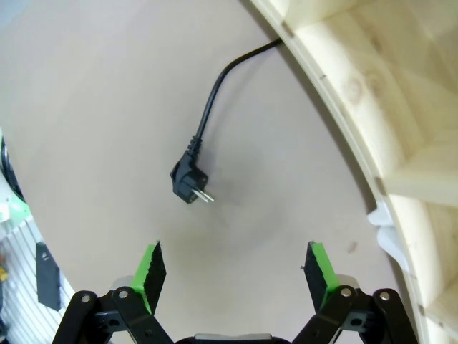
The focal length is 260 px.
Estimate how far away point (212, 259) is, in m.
0.296
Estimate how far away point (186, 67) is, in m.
0.291
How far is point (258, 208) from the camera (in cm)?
29.5
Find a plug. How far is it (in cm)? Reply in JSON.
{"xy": [189, 180], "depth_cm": 26.5}
